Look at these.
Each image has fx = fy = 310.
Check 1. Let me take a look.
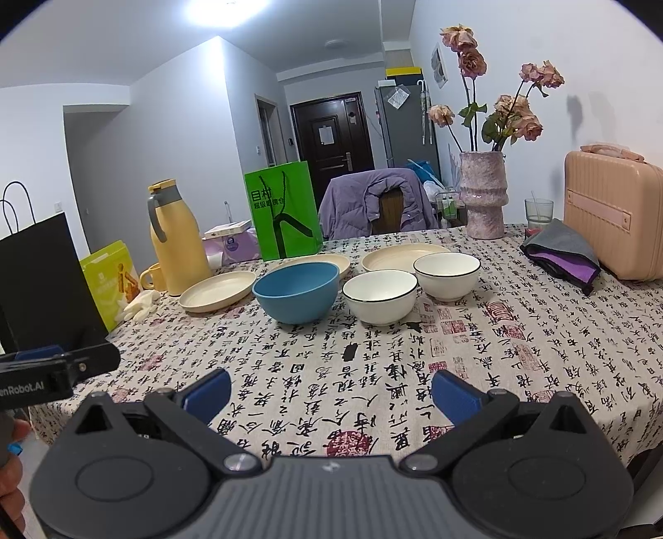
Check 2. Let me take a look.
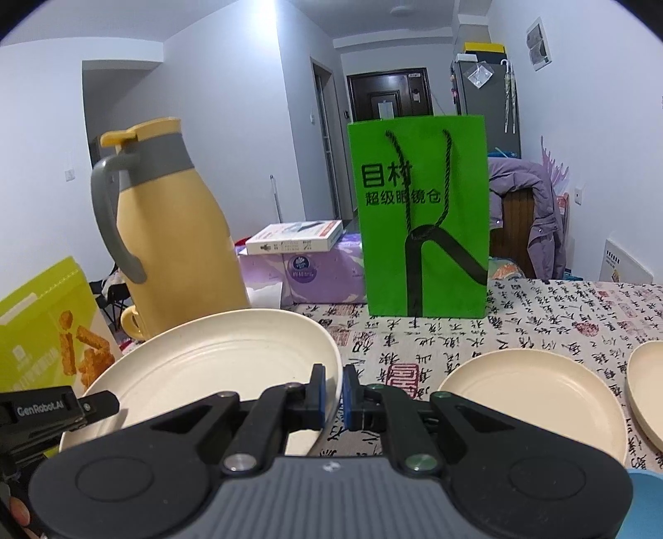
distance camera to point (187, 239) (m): 0.28
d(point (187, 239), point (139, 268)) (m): 0.06
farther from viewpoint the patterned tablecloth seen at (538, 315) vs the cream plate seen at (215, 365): patterned tablecloth
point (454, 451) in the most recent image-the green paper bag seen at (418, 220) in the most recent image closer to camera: point (454, 451) in the most recent image
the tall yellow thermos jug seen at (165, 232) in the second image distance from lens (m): 0.26
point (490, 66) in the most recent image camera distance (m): 1.93
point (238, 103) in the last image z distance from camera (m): 2.31
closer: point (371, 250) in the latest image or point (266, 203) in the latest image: point (371, 250) in the latest image
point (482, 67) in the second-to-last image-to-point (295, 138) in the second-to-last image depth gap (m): 4.26
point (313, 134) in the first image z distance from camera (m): 4.69
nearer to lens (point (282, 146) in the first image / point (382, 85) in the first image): point (382, 85) in the first image
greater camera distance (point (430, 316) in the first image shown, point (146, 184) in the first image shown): point (146, 184) in the first image shown
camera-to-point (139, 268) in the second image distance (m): 0.26
